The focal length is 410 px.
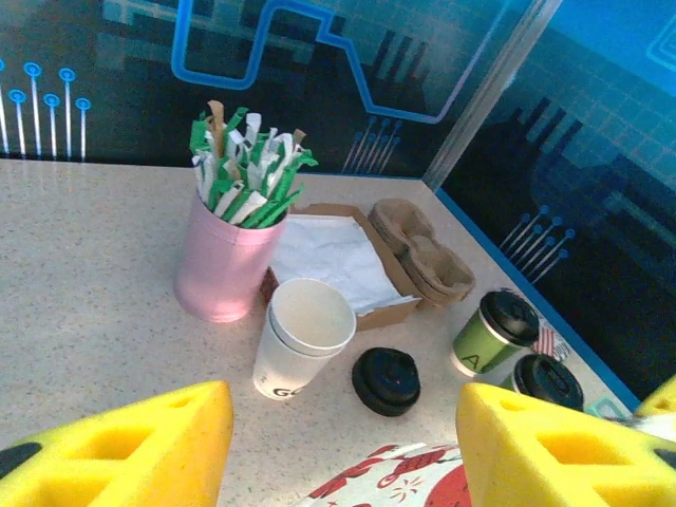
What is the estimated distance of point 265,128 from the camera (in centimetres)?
75.0

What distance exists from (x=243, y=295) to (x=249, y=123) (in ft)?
0.65

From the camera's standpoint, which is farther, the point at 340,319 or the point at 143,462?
the point at 340,319

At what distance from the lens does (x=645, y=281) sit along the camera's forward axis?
2.363ft

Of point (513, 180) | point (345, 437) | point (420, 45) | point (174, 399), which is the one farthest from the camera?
point (513, 180)

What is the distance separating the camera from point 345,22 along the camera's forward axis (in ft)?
2.21

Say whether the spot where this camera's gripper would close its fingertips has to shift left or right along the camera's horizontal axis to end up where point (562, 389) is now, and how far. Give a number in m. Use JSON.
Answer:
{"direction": "right", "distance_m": 0.258}

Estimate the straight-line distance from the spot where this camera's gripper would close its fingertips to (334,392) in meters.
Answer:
0.43

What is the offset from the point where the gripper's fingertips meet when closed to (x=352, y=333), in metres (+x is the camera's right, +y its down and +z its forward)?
(0.013, 0.045, 0.311)

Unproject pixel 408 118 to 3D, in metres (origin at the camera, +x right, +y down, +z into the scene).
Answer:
(0.154, -0.294, 0.900)

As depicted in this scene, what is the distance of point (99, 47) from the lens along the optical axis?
0.54m

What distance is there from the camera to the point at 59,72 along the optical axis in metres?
0.54

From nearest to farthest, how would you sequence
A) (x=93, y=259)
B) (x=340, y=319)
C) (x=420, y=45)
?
(x=340, y=319), (x=93, y=259), (x=420, y=45)

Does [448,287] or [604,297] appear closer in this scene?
[448,287]

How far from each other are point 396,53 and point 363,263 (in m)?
0.41

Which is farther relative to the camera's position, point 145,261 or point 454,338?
point 454,338

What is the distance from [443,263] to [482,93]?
1.551ft

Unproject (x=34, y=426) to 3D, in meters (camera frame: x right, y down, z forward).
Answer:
(-0.266, 0.152, 0.356)

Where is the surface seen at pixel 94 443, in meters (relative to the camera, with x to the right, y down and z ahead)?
(-0.041, 0.032, 0.068)

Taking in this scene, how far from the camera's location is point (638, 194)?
72.0 centimetres

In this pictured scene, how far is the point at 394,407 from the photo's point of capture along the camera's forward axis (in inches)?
19.42

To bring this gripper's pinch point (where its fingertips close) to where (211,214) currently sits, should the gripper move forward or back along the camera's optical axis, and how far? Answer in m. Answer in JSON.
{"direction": "forward", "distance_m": 0.312}

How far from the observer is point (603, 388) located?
71.0 centimetres

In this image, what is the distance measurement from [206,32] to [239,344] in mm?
444

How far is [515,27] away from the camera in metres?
0.85

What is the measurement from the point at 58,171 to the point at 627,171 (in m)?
0.93

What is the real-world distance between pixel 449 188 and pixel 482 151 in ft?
0.41
